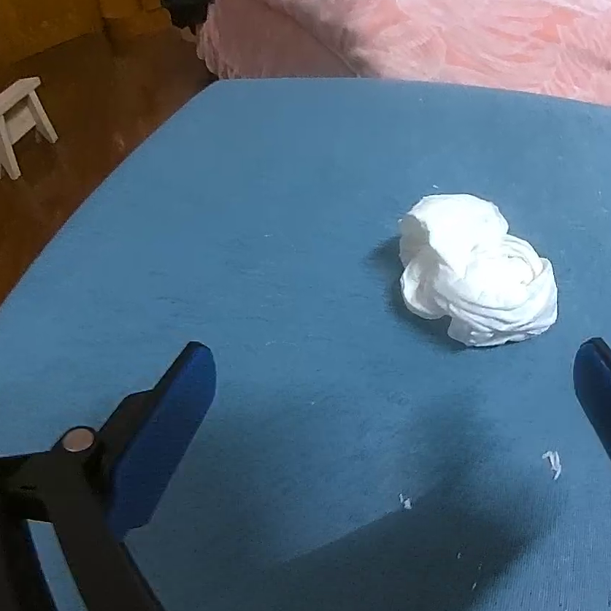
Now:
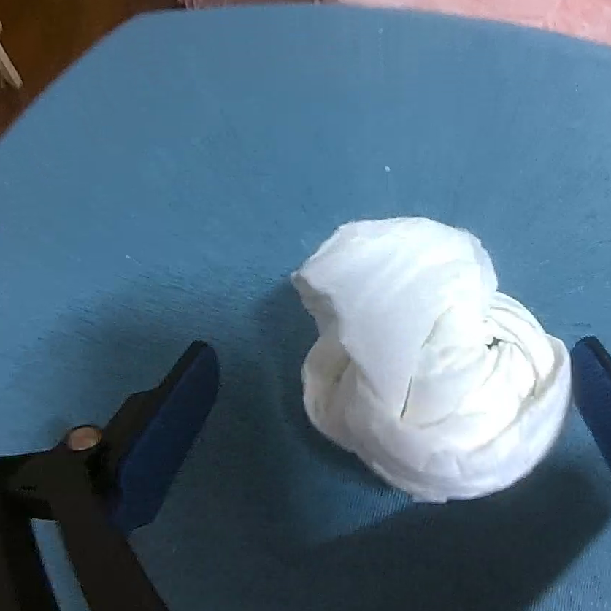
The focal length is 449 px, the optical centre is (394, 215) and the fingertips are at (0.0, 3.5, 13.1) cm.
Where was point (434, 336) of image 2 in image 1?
[475, 251]
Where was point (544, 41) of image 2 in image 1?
[541, 103]
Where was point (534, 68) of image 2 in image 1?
[532, 123]
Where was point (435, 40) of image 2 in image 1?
[459, 106]
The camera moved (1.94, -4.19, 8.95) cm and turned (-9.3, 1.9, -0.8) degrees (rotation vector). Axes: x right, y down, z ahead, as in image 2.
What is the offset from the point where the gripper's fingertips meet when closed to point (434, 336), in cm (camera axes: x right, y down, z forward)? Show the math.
Same point in image 1: (475, 251)
Lens distortion: small
Without the rotation = (475, 251) rotated by (9.3, -1.9, 0.8) degrees = (460, 179)
Parallax in y = 179 - 336 = -157 px
Pixels from centre = 179 - 215 = -36 px
Depth = (focal length × move down - pixels from centre × move ahead) / parallax = (449 × (-4.19) - (-36) × 8.95) / (-157) = (-1881.31 - (-322.2)) / (-157) = -1559.11 / (-157) = 9.9 cm
Right of the camera = (x - centre x) × depth / focal length = (434 - 394) × 9.9 / 449 = 0.9 cm
Down from the camera = (y - centre y) × depth / focal length = (336 - 215) × 9.9 / 449 = 2.7 cm
Offset = (right, down, depth) - fingertips = (0.9, 2.7, 9.9) - (0.0, 3.5, 13.1) = (0.9, -0.8, -3.2) cm
If I closed now, would that point be between the fingertips? maybe
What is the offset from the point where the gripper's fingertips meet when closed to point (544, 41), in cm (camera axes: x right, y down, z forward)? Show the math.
Same point in image 1: (541, 103)
Lens distortion: too large to triangulate
Depth ≈ 26.9 cm
Right of the camera ≈ 9.9 cm
Down from the camera ≈ -11.5 cm
Offset = (right, down, depth) - fingertips = (9.9, -11.5, 26.9) - (0.0, 3.5, 13.1) = (9.9, -15.0, 13.8) cm
If I closed now, would that point be between the fingertips? no
